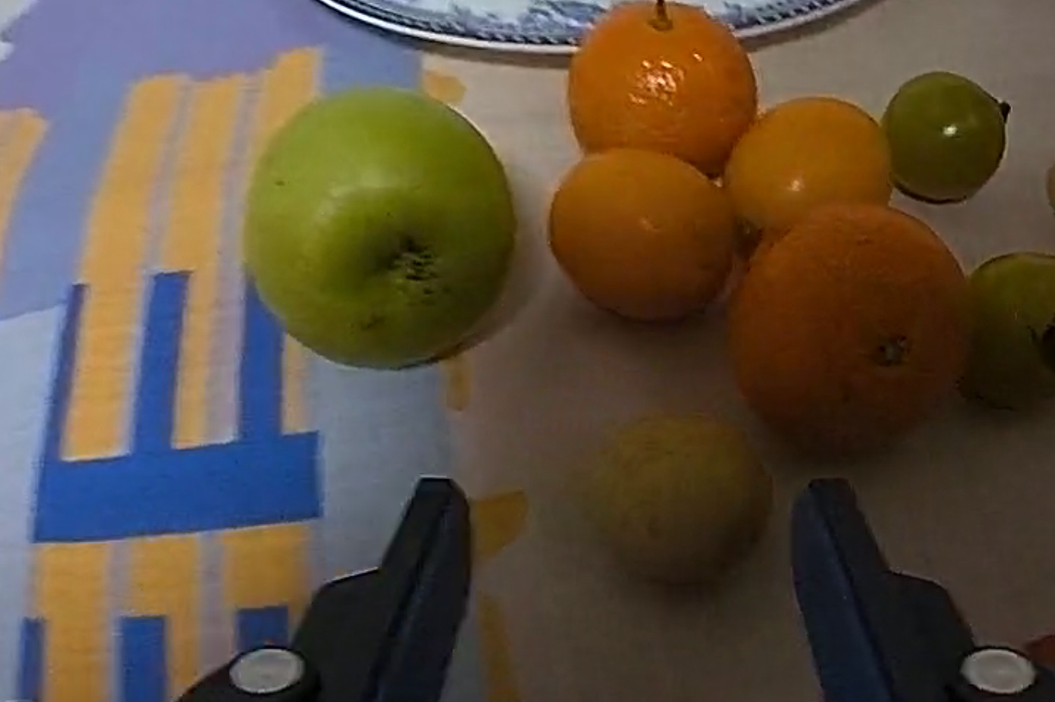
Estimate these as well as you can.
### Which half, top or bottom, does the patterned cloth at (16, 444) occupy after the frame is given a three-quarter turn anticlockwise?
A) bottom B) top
B) top

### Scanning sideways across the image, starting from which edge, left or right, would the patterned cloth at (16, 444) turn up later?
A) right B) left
A) right

